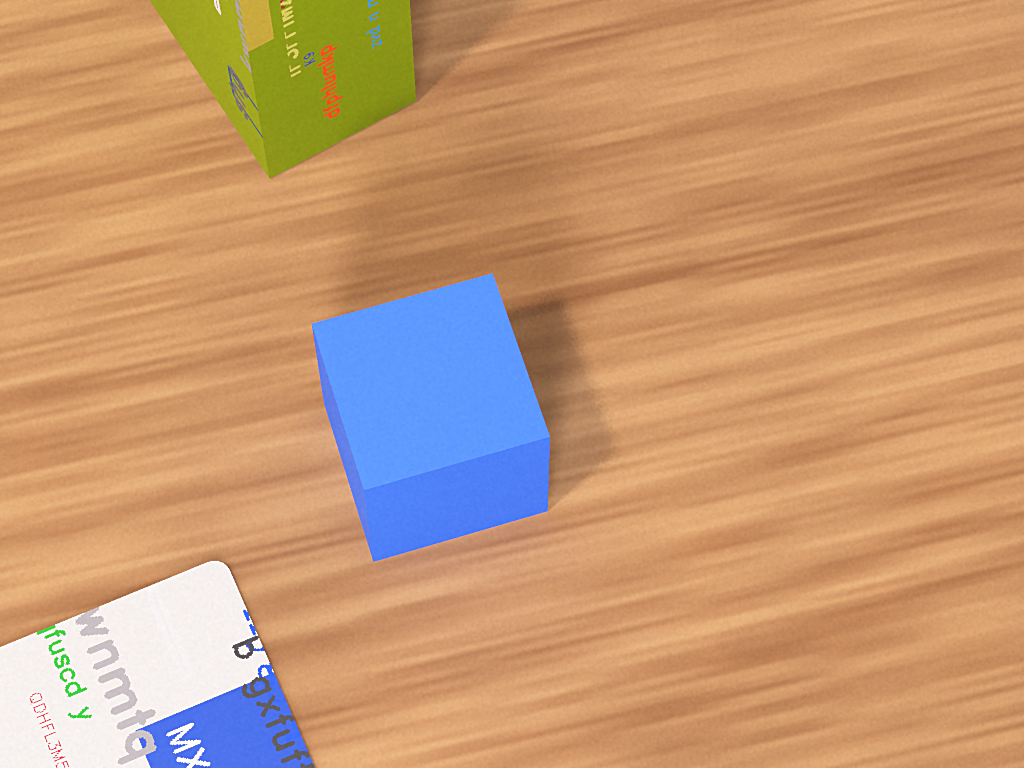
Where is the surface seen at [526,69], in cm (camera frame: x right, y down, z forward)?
(0.3, -6.6, 54.5)

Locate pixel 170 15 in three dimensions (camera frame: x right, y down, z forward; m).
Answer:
(-0.071, -0.076, 0.539)

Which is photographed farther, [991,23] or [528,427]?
[991,23]

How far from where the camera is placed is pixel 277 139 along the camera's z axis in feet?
1.713

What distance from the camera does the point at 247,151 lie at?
21.13 inches

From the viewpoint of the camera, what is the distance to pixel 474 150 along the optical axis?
537 millimetres

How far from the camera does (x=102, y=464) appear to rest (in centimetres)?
50.7

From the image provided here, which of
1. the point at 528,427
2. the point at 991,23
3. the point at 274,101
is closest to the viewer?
the point at 528,427

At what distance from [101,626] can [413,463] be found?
0.071 meters

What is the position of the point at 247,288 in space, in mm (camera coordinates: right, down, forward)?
(-53, -19, 523)

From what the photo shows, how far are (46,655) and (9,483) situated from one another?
0.037 meters

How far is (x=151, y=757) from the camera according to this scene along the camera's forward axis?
1.576 ft

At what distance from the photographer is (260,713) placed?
48.4 cm

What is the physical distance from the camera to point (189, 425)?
510 millimetres

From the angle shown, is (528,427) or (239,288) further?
(239,288)

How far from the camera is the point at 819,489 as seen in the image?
0.504m

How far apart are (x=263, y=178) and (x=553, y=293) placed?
0.065m

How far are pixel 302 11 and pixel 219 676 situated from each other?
12.5 centimetres

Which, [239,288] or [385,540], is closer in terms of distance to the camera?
[385,540]

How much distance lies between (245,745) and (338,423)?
0.062 meters

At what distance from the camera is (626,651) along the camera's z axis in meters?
0.490

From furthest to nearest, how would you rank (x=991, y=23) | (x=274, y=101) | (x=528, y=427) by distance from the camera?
(x=991, y=23)
(x=274, y=101)
(x=528, y=427)

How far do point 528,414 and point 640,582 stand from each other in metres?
0.045
